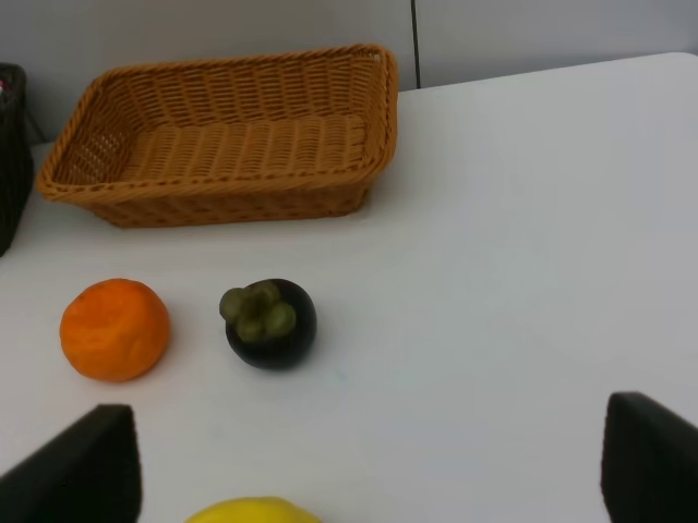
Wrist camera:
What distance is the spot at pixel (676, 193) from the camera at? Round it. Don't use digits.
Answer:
fifty-two centimetres
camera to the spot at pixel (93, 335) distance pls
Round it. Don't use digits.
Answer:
forty-four centimetres
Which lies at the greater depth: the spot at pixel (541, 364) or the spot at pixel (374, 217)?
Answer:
the spot at pixel (374, 217)
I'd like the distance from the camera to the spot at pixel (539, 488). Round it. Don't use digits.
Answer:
thirty-eight centimetres
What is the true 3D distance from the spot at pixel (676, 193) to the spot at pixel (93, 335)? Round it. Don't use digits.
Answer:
forty-four centimetres
